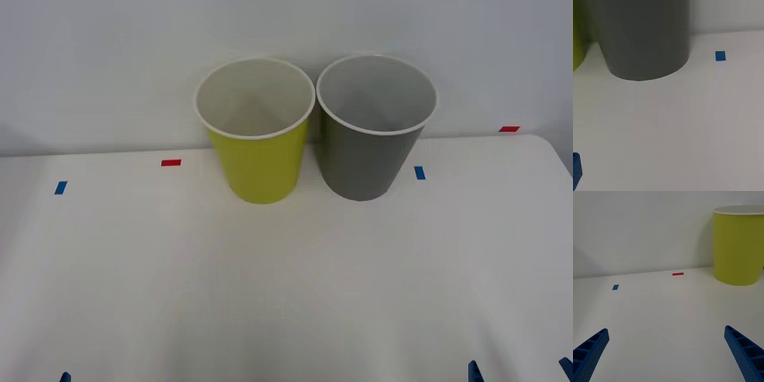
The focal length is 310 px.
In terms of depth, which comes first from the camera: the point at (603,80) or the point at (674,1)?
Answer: the point at (674,1)
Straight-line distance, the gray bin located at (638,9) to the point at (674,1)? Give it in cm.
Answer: about 6.0 cm
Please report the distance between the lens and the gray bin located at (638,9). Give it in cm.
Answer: about 44.8 cm
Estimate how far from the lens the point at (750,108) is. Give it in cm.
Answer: about 44.3 cm
